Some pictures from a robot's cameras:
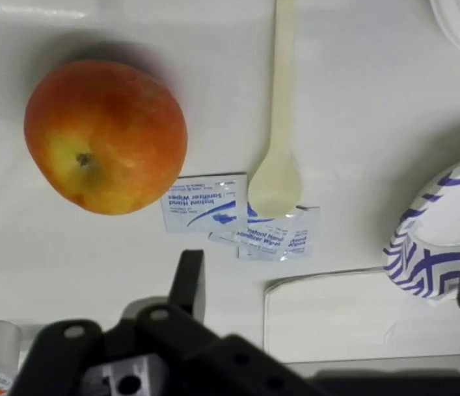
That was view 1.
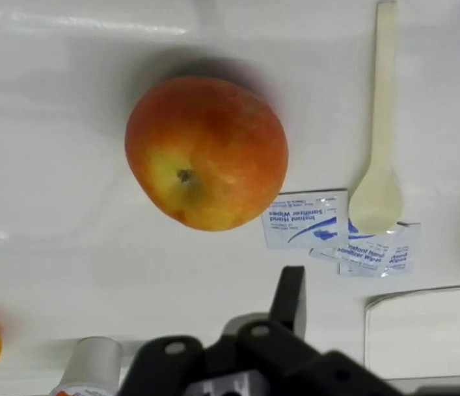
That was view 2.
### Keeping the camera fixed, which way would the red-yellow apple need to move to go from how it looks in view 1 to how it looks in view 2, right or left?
right

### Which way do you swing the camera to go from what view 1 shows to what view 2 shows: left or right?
left

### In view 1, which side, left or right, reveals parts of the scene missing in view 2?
right

